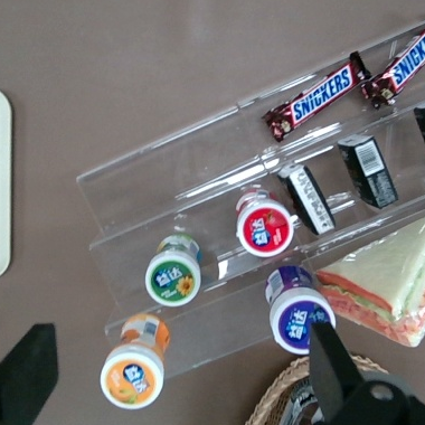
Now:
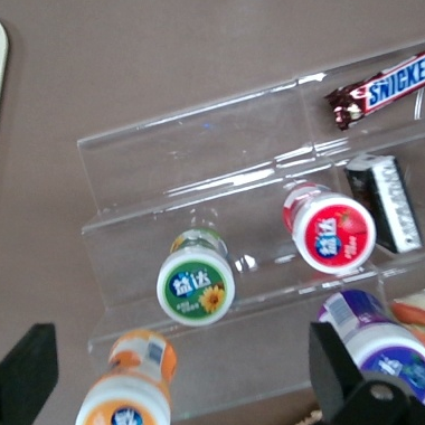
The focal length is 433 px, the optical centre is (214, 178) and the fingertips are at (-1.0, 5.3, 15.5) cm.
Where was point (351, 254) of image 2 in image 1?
[278, 241]
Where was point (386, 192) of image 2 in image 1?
[302, 192]
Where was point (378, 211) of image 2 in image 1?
[300, 206]
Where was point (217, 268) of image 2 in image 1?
[185, 264]
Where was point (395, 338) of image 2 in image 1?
[302, 296]
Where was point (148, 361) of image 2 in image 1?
[145, 334]
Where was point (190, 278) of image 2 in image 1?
[167, 273]
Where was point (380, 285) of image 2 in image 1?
[308, 260]
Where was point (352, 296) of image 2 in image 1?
[285, 271]
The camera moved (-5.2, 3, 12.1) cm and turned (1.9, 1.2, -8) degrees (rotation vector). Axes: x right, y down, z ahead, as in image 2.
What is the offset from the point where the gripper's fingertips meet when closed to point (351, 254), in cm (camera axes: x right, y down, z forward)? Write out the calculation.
Same point in image 1: (278, 241)
Lens distortion: small
Corrected for the turn = (278, 241) rotated by (-1.9, -1.2, 8) degrees = (259, 263)
Disparity in x = 259 − 351 = -92 px
Pixels from centre = 259 − 214 = 45 px
Depth = (focal length × move right − pixels from centre × move ahead) ÷ disparity = (433 × (-5.2) − 45 × 12.1) ÷ (-92) = (-2251.6 − 544.5) ÷ (-92) = -2796.1 ÷ (-92) = 30.4 cm
Right of the camera = (x − centre x) × depth ÷ focal length = (351 − 214) × 30.4 ÷ 433 = 9.6 cm
Down from the camera = (y − centre y) × depth ÷ focal length = (254 − 178) × 30.4 ÷ 433 = 5.3 cm
From the fingertips = (right, down, depth) − fingertips = (9.6, 5.3, 30.4) − (-1.0, 5.3, 15.5) = (10.6, 0.0, 14.9) cm
Between the fingers? no
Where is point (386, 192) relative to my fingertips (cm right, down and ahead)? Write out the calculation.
Same point in image 1: (302, 192)
Lens distortion: small
Corrected for the turn = (302, 192) rotated by (-1.9, -1.2, 8) degrees = (289, 218)
Disparity in x = 289 − 386 = -97 px
Pixels from centre = 289 − 214 = 75 px
Depth = (focal length × move right − pixels from centre × move ahead) ÷ disparity = (433 × (-5.2) − 75 × 12.1) ÷ (-97) = (-2251.6 − 907.5) ÷ (-97) = -3159.1 ÷ (-97) = 32.6 cm
Right of the camera ≈ 13.1 cm
Down from the camera ≈ 1.1 cm
From the fingertips = (right, down, depth) − fingertips = (13.1, 1.1, 32.6) − (-1.0, 5.3, 15.5) = (14.1, -4.2, 17.1) cm
Between the fingers? no
